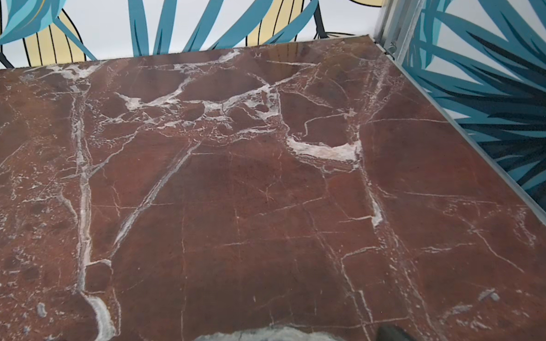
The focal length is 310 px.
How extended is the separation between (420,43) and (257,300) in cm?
40.0

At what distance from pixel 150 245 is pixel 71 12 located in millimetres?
321

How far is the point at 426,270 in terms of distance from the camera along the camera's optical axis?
22.1 centimetres

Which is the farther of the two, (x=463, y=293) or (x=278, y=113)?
(x=278, y=113)

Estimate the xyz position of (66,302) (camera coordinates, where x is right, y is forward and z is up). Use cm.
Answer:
(-13.0, 17.8, -7.7)

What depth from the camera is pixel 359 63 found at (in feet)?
1.28

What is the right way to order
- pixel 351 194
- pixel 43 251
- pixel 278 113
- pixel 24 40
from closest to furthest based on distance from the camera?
pixel 43 251, pixel 351 194, pixel 278 113, pixel 24 40

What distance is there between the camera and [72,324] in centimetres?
17.1

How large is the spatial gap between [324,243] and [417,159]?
0.12 metres

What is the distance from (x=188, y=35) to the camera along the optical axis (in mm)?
410

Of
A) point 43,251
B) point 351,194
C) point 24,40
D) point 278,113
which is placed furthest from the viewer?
point 24,40

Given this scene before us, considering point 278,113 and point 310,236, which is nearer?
point 310,236

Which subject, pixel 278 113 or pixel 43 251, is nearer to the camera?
pixel 43 251

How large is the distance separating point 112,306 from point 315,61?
0.33m

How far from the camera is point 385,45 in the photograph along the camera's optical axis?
1.522ft

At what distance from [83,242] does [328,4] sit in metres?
0.41

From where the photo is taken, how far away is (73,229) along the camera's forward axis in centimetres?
21.1

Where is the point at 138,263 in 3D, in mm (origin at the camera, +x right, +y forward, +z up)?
(-92, 200, -59)

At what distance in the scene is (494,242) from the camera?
0.788 feet

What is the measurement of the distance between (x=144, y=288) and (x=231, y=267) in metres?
0.06

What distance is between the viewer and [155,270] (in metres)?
0.20

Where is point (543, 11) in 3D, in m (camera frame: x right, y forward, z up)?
(0.228, 0.305, 0.128)

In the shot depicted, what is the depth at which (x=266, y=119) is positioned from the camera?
1.018 feet
